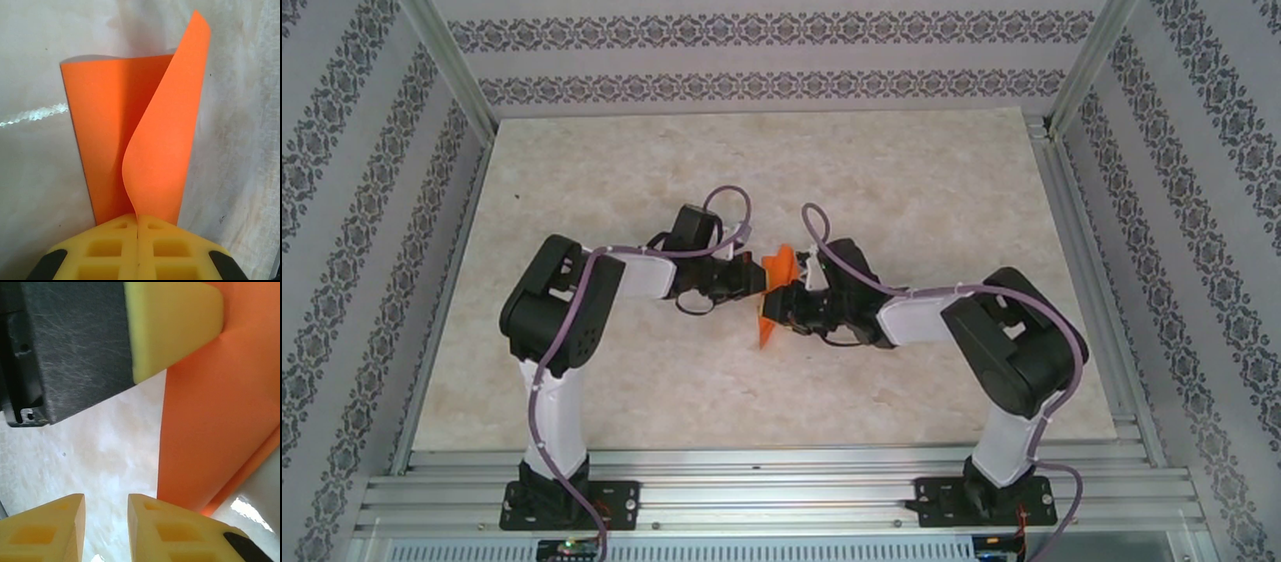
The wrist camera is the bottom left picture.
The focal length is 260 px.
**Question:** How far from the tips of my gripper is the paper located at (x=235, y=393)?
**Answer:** 63 millimeters

